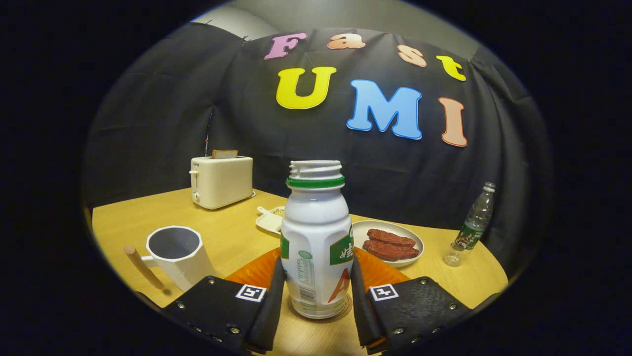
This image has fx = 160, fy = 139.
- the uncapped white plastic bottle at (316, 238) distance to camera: 0.093 meters.
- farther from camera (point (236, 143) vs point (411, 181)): Point (236, 143).
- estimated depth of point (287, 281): 0.111 meters.
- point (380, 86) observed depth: 0.604 meters.
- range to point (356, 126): 0.686 meters.
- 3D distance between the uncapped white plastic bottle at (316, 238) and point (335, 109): 0.757 meters.
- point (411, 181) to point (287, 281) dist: 0.717 meters.
